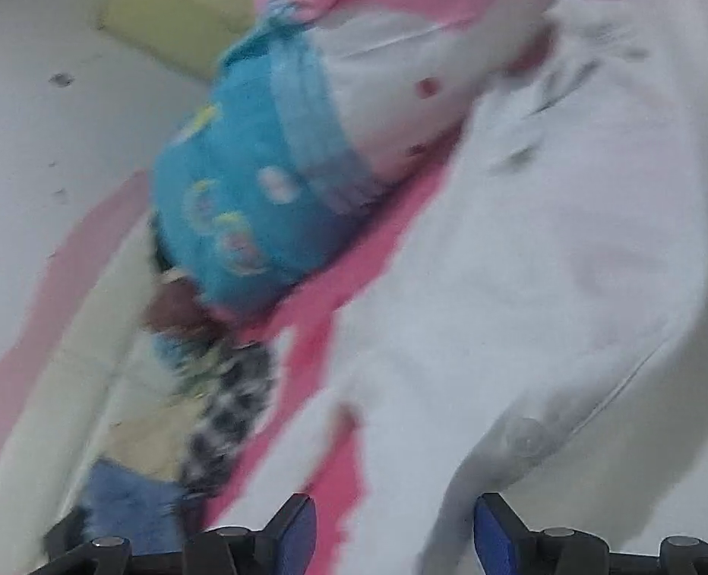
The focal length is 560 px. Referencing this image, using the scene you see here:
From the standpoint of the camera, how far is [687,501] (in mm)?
135

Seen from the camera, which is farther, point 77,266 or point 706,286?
point 77,266

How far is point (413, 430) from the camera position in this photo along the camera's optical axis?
12.52 inches

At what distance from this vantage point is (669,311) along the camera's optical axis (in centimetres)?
18.2

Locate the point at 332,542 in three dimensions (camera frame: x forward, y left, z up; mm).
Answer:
(337, 16, -162)

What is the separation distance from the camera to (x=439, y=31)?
0.443 m

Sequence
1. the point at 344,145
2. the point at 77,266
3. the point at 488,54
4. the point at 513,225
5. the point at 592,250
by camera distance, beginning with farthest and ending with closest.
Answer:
1. the point at 77,266
2. the point at 344,145
3. the point at 488,54
4. the point at 513,225
5. the point at 592,250

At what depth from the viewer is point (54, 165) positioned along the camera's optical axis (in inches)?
65.75

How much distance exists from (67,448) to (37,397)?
150 millimetres

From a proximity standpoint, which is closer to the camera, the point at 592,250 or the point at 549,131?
the point at 592,250

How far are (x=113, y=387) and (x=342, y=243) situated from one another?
2.897 ft

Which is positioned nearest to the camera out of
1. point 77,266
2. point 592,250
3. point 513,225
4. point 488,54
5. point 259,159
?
point 592,250

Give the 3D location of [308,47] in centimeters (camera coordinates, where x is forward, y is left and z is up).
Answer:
(53.2, 4.8, 24.1)

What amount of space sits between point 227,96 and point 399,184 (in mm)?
241

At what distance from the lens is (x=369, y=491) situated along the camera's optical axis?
33.0 cm

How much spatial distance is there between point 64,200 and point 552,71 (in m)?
1.628

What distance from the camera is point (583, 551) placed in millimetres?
81

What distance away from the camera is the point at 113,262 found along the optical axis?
149.9 cm

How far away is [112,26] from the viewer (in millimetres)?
2134

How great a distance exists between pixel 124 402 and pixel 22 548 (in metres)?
0.444

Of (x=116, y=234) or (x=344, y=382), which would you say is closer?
(x=344, y=382)

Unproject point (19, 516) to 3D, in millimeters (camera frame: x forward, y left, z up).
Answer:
(1020, 750, -467)

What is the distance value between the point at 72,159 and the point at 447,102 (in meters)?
1.623
